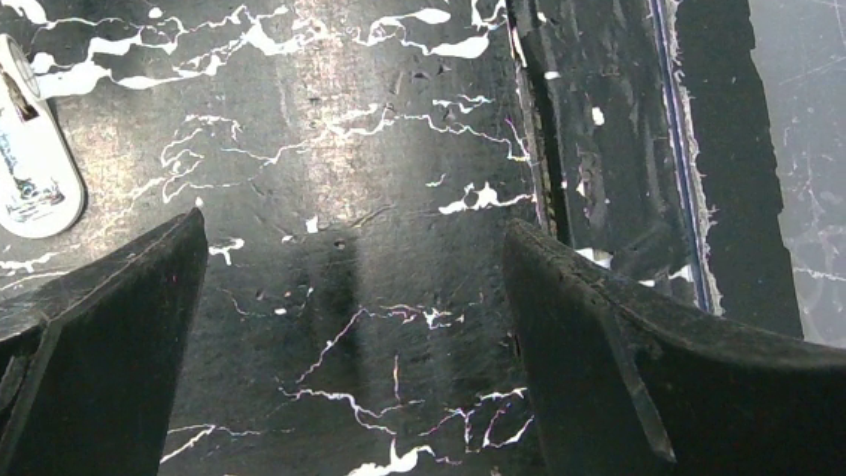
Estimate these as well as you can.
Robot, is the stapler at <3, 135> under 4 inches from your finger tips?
No
